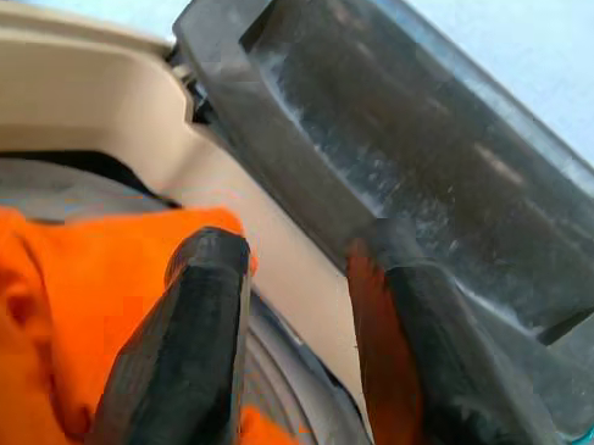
What's the depth to pixel (x=259, y=206)?
Answer: 36.9 centimetres
Kindly provide the distance between pixel (x=292, y=265) and pixel (x=293, y=388).
Answer: 10.5 centimetres
Say the depth of pixel (x=305, y=26).
Answer: 34.1 centimetres
